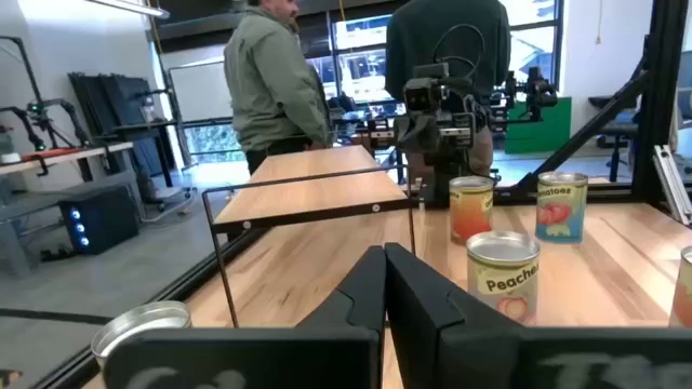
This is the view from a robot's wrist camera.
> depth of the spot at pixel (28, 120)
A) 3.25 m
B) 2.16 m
A) 3.25 m
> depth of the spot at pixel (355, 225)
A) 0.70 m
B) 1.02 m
A) 0.70 m
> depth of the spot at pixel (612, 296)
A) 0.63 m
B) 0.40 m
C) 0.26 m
B) 0.40 m
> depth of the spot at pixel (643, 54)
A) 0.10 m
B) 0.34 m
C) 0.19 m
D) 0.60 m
D) 0.60 m
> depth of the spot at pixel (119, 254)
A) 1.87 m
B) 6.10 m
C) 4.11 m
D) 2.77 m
D) 2.77 m
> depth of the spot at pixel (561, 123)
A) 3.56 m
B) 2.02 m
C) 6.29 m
A) 3.56 m
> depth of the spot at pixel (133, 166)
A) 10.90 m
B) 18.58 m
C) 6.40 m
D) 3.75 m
D) 3.75 m
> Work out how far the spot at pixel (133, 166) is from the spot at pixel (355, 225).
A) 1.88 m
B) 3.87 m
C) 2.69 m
B) 3.87 m
